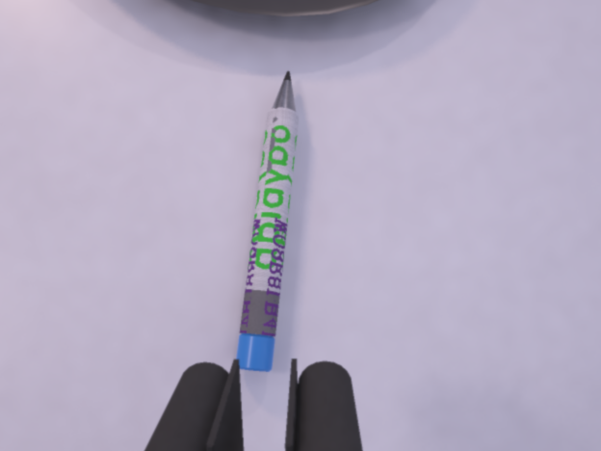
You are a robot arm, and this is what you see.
The distance of the surface at (129, 62) from the marker at (269, 234) is about 11.6 centimetres.
The camera is separated from the marker at (269, 234) by 20.6 centimetres.
The distance from the camera to the surface at (129, 62) comes out to 23.4 centimetres.
